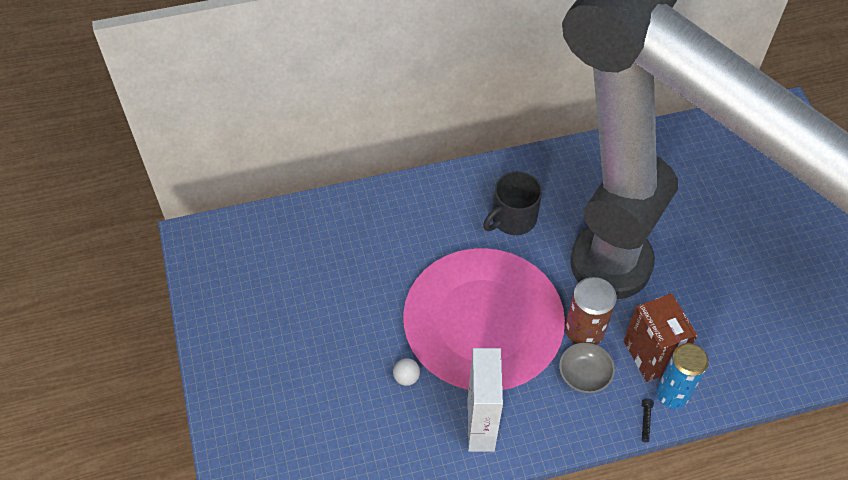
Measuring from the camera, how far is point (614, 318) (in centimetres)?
170.7

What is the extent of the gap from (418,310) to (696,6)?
0.788 metres

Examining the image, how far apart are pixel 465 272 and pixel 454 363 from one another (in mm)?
171

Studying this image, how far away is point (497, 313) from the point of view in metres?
1.707

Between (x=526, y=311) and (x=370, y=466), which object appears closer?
(x=370, y=466)

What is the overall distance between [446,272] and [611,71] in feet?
1.768

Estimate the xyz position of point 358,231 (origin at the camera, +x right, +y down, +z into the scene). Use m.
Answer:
(-0.114, -0.015, 1.796)

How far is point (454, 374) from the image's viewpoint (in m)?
1.638

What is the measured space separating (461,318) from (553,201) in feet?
0.955

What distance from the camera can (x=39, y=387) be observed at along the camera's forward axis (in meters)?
2.464

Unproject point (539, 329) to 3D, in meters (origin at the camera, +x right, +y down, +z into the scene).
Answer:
(0.189, 0.147, 1.686)

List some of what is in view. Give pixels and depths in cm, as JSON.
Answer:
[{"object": "can", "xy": [682, 375], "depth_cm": 152.0}, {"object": "plate", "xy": [483, 315], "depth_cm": 170.5}]

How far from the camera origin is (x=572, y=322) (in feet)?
5.371

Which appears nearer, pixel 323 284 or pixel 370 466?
pixel 370 466

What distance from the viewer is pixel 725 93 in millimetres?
1271

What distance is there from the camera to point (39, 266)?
2.643m

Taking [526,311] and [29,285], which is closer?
[526,311]

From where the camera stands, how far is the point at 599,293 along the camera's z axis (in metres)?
1.593
